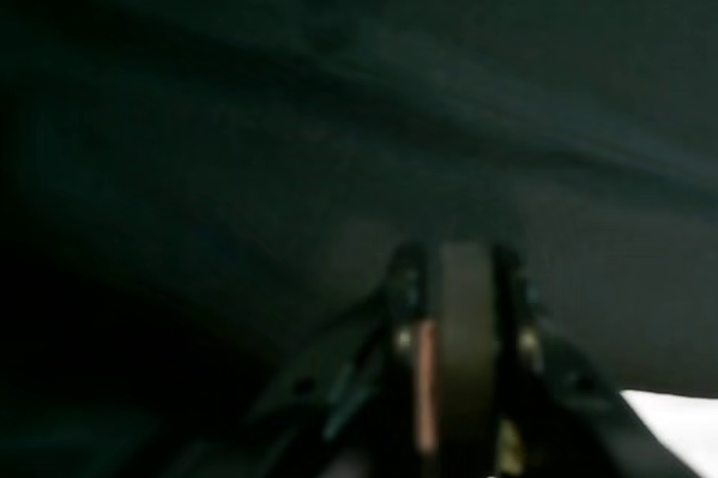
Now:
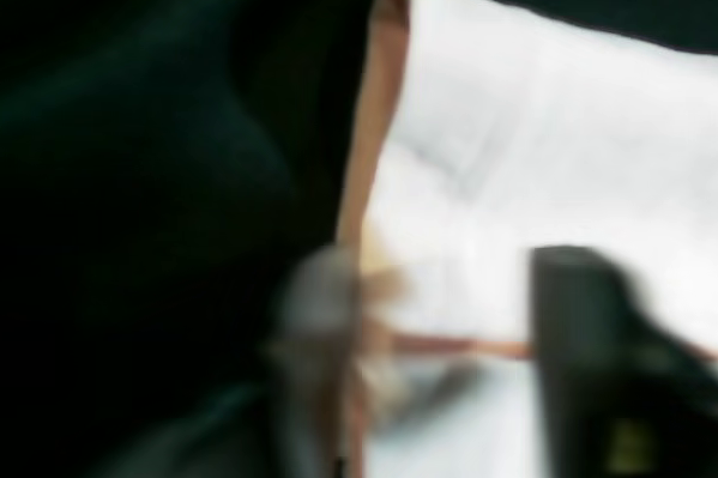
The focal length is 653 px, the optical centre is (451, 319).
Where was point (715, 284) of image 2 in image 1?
out of view
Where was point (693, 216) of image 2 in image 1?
out of view
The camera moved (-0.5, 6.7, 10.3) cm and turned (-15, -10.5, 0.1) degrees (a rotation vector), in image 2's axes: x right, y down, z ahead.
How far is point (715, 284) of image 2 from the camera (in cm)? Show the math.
Match in image 1: out of view, so can't triangulate
Estimated depth ≈ 15.4 cm
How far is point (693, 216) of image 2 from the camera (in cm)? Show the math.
Match in image 1: out of view, so can't triangulate
Estimated depth ≈ 14.8 cm
